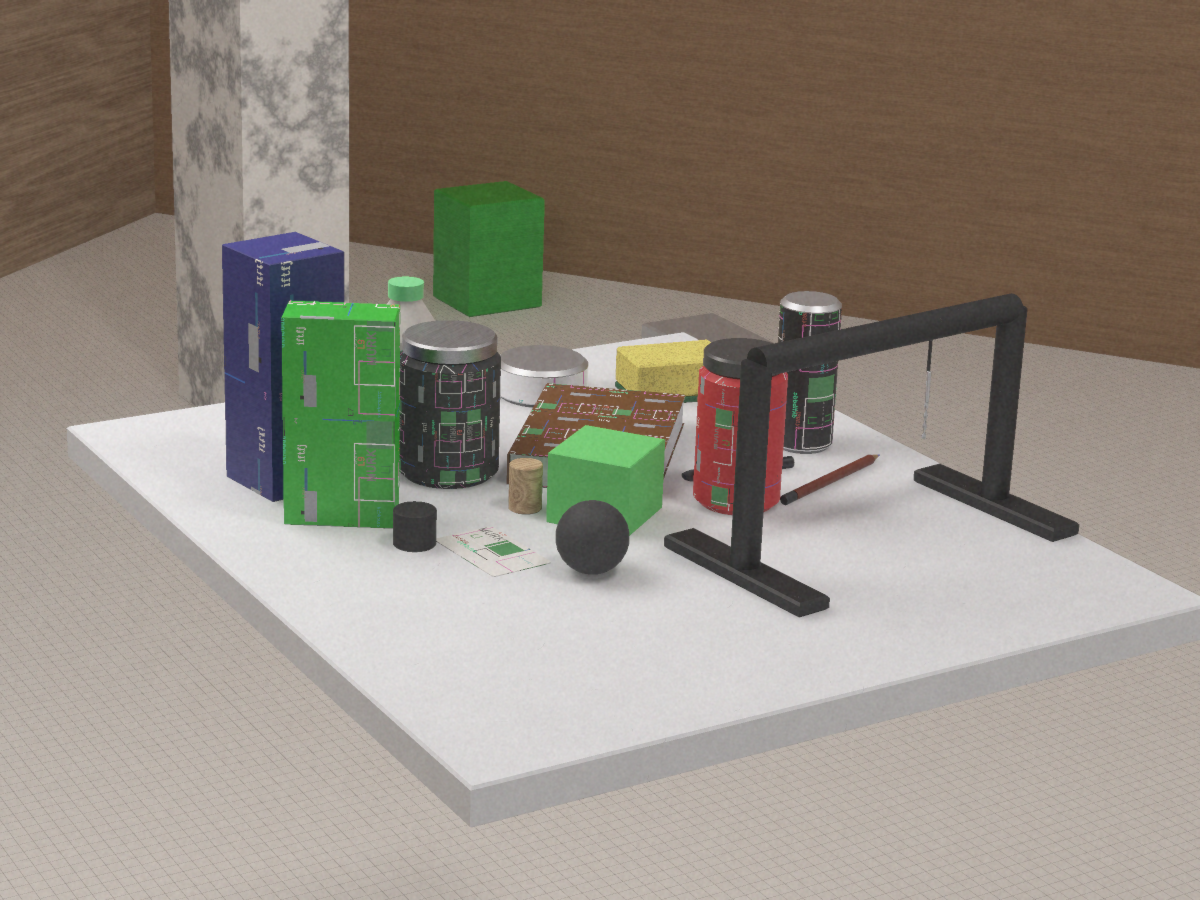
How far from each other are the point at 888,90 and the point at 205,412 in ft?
10.372

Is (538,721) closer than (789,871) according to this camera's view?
Yes

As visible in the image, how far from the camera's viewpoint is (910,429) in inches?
183.41

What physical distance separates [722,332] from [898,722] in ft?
3.804

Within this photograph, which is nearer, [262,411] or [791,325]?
[262,411]

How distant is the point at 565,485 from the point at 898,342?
11.29 inches

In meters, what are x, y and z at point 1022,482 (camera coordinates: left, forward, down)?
(-0.753, 4.416, 0.058)

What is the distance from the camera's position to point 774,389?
6.491ft

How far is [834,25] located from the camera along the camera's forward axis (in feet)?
16.842

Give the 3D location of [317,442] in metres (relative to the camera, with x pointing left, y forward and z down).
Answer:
(0.221, 1.937, -0.006)

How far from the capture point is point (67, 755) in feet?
10.909

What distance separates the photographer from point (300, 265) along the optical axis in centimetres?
195.5

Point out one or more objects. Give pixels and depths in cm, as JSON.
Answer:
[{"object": "jar", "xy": [449, 404], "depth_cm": 201.5}, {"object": "card", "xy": [492, 551], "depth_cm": 192.4}]

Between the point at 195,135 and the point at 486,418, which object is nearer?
the point at 486,418

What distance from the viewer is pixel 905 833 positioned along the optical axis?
126.09 inches

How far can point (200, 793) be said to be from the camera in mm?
3239

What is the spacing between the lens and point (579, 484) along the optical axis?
77.24 inches

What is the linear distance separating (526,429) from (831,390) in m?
0.267
